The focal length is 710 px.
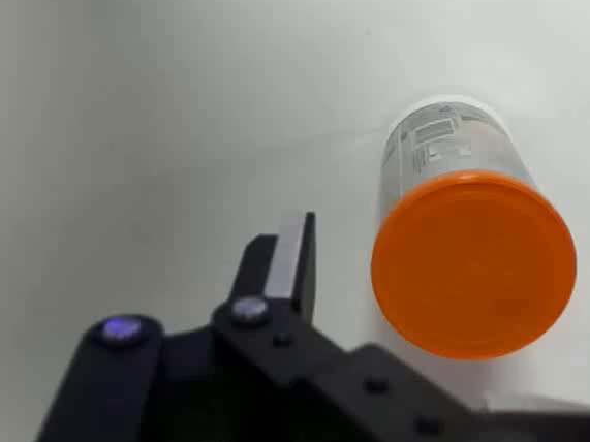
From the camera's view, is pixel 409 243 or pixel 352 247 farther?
pixel 352 247

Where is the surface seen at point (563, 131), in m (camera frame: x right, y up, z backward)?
(0.144, 0.048, -0.367)

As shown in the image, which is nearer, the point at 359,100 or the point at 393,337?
the point at 359,100

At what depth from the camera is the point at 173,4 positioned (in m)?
0.371

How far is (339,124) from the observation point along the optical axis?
38.4 centimetres

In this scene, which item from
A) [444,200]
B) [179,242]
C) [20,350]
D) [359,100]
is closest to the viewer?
[444,200]

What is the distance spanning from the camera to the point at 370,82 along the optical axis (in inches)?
14.63

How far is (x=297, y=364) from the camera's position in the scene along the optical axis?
10.6 centimetres

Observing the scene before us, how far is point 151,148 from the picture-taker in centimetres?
40.6

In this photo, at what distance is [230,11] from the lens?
0.368m

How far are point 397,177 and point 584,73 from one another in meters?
0.129

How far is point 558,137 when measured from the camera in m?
0.368

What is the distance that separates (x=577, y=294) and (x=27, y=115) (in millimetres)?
331

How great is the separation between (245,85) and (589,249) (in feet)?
0.699

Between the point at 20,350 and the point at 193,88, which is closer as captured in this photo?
the point at 193,88

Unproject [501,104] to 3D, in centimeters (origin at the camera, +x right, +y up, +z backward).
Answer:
(11.0, 6.2, -36.6)

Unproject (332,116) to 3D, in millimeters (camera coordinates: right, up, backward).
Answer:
(21, 57, -382)

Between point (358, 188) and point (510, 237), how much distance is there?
0.147 metres

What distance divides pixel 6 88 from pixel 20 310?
0.142m

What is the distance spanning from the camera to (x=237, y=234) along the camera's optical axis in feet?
1.375

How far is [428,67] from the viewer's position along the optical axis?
36.4 cm

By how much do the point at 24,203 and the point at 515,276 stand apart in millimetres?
297

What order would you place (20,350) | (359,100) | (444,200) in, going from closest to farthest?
(444,200) < (359,100) < (20,350)
